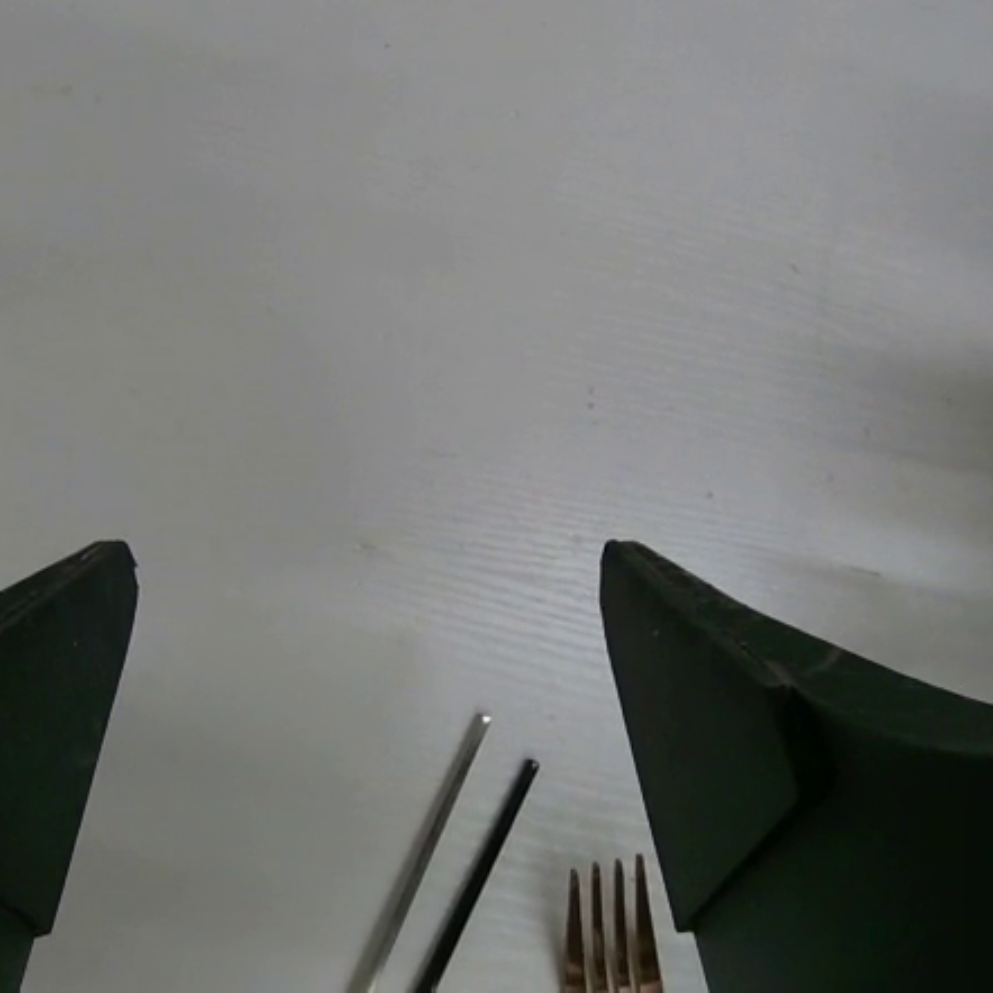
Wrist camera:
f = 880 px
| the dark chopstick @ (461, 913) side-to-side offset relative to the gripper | right: 2.3cm |
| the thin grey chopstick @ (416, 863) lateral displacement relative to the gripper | right: 1.1cm |
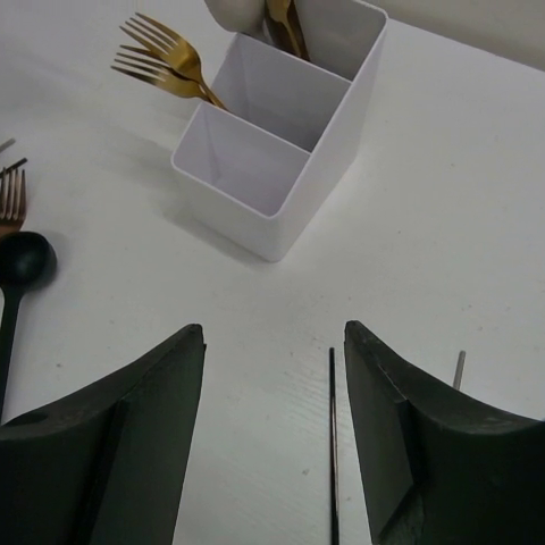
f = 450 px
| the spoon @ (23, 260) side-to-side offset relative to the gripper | left: 20.0cm |
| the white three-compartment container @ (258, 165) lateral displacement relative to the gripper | left: 1.7cm |
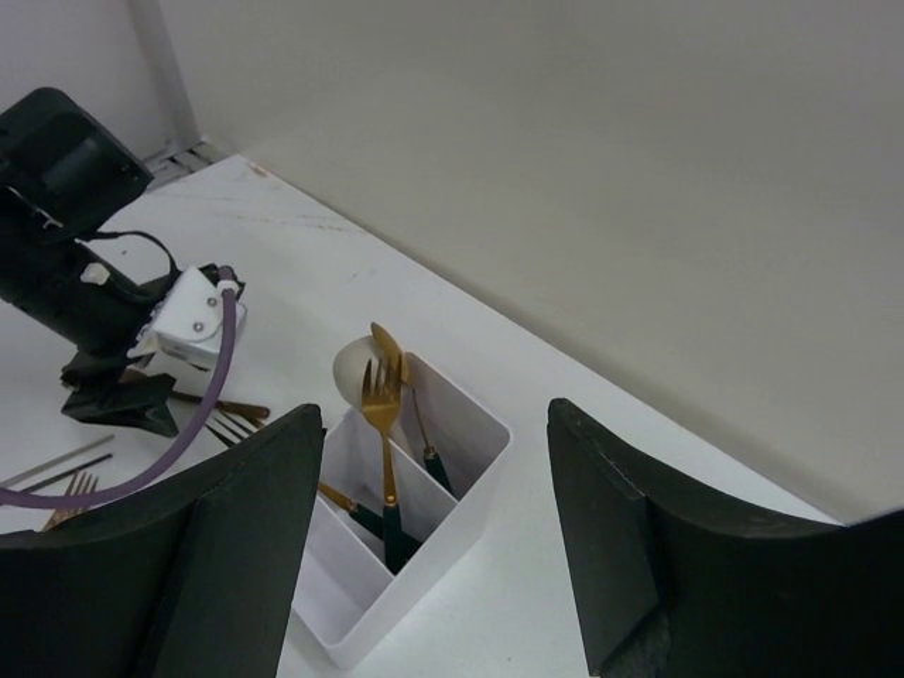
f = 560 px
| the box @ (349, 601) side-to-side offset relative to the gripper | left: 6.7cm |
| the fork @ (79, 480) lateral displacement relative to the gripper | left: 28.6cm |
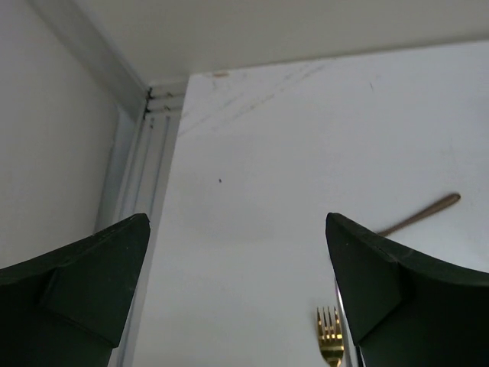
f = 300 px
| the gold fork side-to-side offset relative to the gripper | right: 9.3cm |
